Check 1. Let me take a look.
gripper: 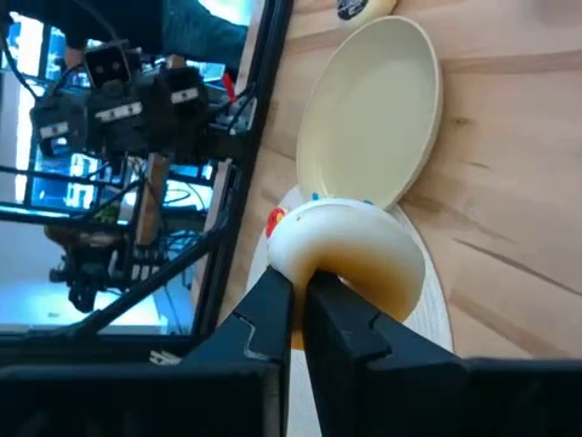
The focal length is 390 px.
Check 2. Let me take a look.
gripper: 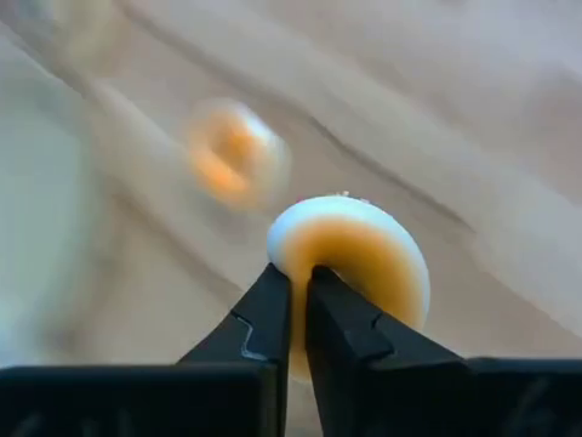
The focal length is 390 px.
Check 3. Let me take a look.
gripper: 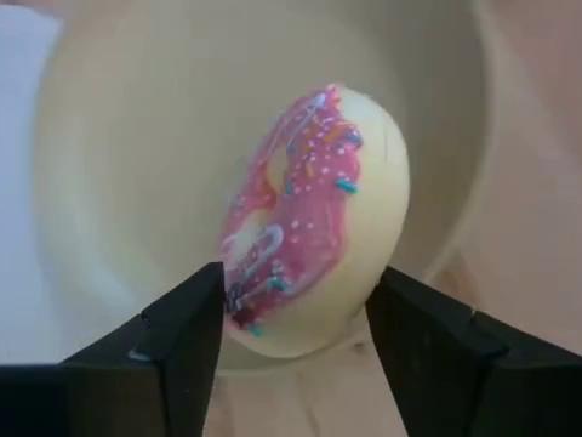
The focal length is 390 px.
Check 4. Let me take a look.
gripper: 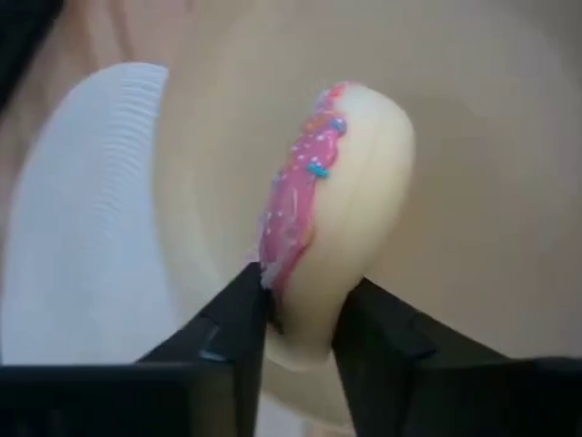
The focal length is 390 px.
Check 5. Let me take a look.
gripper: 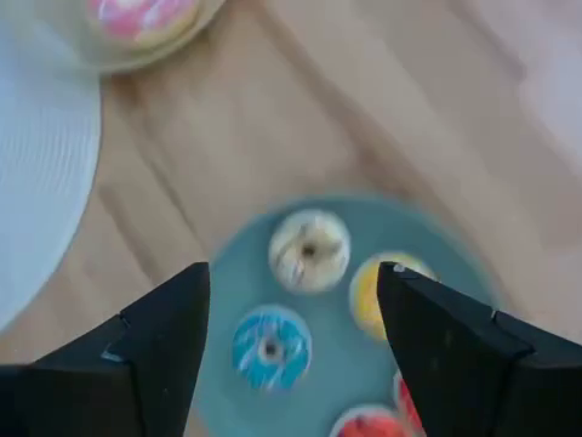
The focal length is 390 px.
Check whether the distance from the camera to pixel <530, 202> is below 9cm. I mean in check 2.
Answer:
Nope
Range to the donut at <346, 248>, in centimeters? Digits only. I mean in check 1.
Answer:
9.5
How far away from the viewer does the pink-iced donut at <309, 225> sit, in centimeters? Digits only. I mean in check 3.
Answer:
8.5
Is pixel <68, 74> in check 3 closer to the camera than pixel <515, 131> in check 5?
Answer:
Yep
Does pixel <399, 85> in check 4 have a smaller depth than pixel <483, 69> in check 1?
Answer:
Yep
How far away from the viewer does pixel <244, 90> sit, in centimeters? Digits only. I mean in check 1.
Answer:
62.8
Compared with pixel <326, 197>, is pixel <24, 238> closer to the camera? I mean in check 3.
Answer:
Nope
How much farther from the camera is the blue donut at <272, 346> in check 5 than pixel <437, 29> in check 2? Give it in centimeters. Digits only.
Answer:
4.3
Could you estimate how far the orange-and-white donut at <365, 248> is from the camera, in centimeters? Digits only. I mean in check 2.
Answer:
10.1
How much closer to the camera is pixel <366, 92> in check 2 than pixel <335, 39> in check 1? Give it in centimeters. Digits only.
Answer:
26.6
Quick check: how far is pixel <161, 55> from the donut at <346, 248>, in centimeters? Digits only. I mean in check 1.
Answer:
168.0
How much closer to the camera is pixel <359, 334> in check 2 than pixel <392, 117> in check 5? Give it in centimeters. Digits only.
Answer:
19.1
